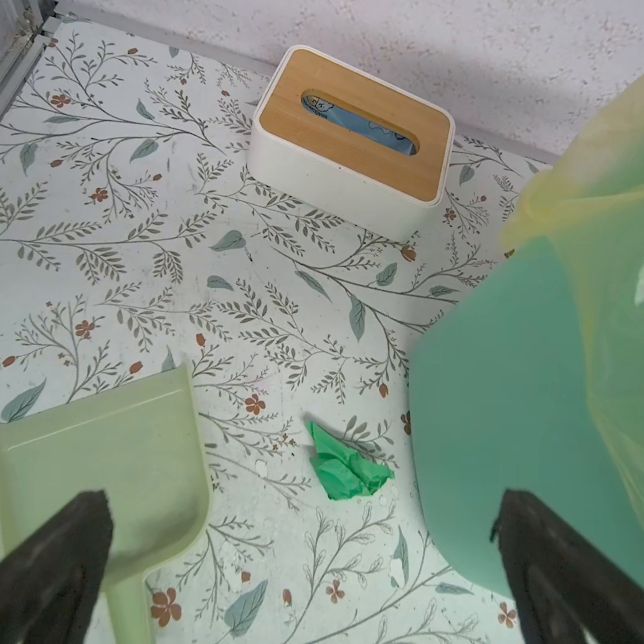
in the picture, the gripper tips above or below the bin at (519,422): below
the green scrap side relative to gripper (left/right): right
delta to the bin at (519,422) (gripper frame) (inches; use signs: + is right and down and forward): 4, 3, 4
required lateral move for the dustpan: left
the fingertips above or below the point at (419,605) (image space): above
